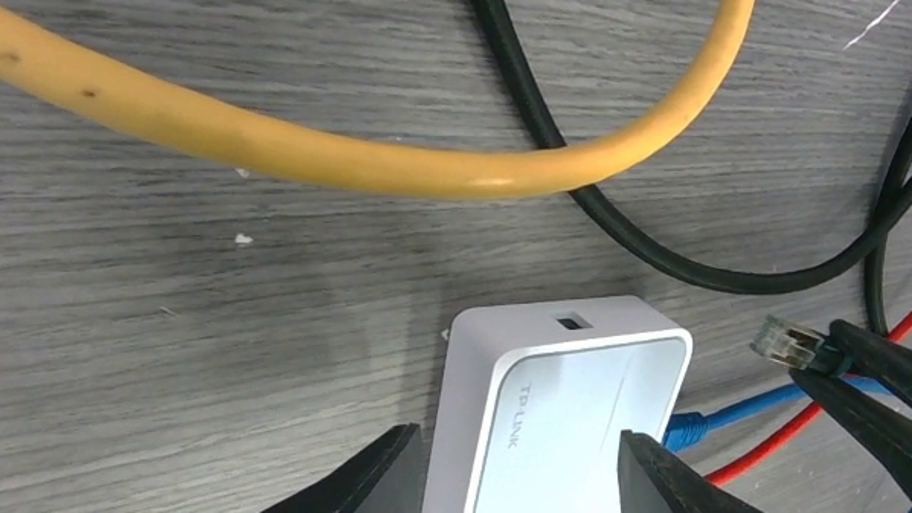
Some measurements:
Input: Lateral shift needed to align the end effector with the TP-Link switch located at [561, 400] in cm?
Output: right: 1.2 cm
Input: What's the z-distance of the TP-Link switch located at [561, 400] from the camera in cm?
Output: 17.1 cm
